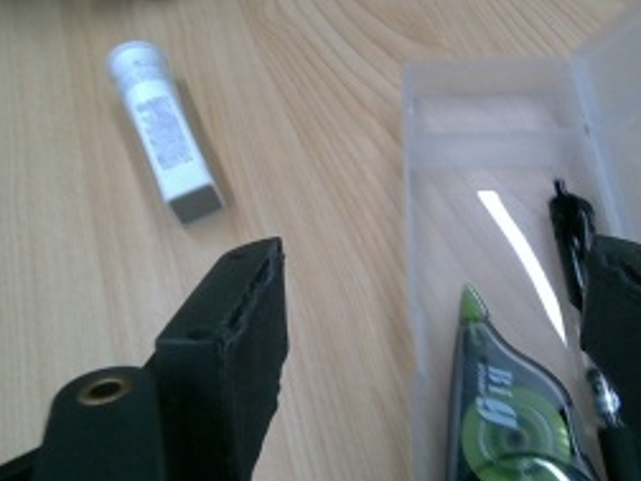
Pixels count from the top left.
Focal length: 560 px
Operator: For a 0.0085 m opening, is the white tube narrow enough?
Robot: no
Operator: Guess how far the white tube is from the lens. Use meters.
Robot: 0.220
